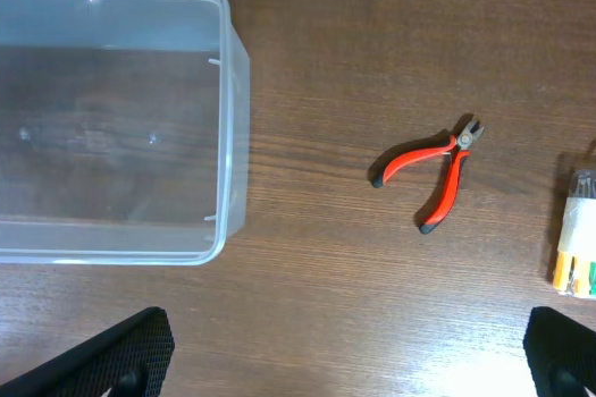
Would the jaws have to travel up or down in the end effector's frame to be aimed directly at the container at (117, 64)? Up
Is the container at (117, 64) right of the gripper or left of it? Left
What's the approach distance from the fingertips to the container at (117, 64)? Approximately 28.3 cm
